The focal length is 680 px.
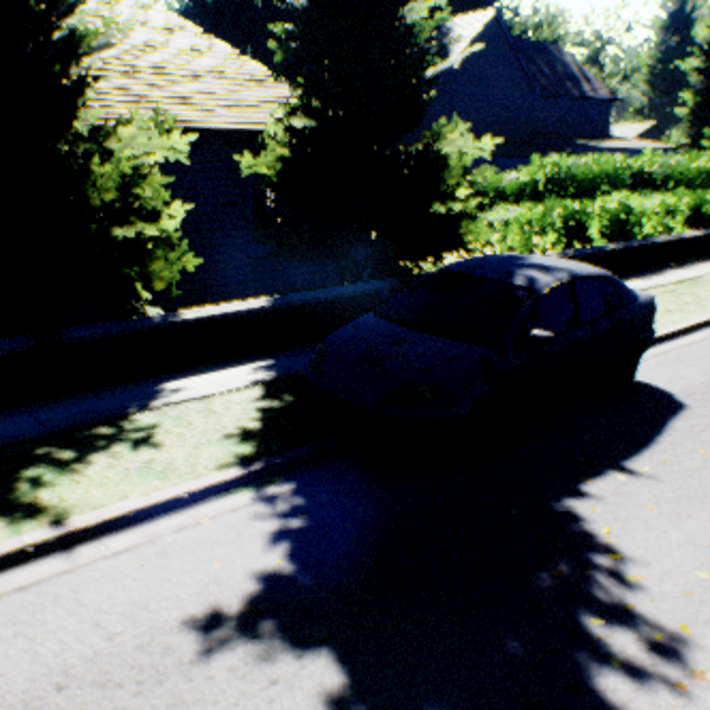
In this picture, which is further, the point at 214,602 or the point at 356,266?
the point at 356,266

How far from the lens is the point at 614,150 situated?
4563cm

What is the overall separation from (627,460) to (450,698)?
3920 millimetres

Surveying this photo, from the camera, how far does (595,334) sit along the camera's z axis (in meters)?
8.01

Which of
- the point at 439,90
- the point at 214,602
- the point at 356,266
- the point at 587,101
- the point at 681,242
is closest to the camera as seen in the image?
the point at 214,602

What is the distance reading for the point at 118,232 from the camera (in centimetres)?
921

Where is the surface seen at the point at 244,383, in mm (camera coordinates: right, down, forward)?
(-1462, 383, 8742)

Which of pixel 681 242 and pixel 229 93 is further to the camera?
pixel 681 242

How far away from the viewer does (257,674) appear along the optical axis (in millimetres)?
3842

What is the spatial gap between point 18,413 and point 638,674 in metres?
6.60

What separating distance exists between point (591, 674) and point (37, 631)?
335cm

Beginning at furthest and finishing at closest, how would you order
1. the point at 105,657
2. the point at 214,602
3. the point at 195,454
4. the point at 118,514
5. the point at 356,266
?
1. the point at 356,266
2. the point at 195,454
3. the point at 118,514
4. the point at 214,602
5. the point at 105,657

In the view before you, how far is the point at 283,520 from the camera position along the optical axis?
220 inches

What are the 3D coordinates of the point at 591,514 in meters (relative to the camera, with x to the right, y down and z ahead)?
(1.91, 1.33, 5.87)

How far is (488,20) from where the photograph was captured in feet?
137

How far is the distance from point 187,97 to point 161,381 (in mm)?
7348

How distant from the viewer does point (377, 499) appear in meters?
6.01

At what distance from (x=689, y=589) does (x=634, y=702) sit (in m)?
1.34

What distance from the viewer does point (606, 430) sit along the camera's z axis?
7735 millimetres

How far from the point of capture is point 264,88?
15.2 meters

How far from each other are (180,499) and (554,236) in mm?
14295

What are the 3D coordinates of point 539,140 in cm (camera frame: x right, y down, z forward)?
(1180, -1402, 4711)

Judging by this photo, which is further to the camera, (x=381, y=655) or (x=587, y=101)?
(x=587, y=101)
